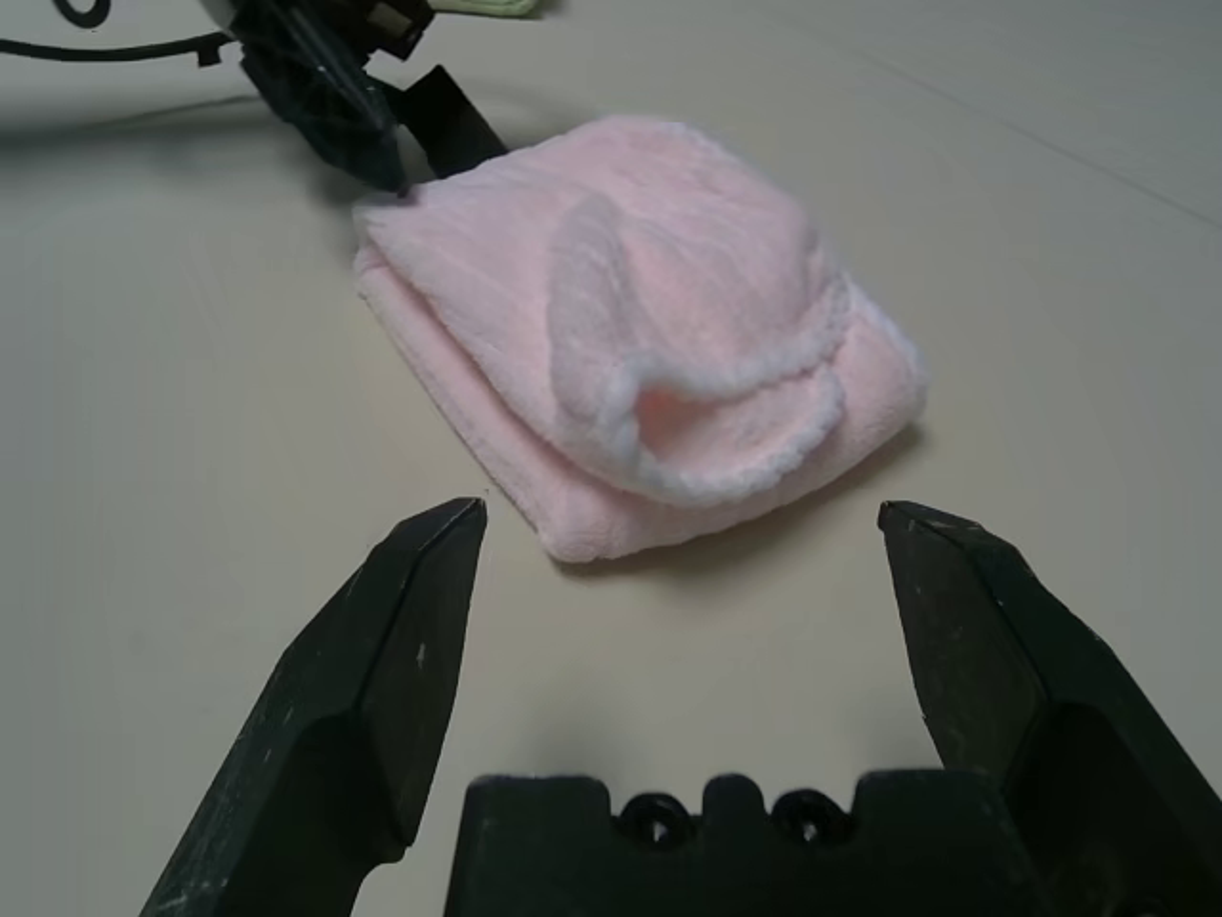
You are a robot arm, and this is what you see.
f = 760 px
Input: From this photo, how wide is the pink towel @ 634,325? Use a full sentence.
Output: Side to side, the width of the pink towel @ 634,325 is about 12.8 cm.
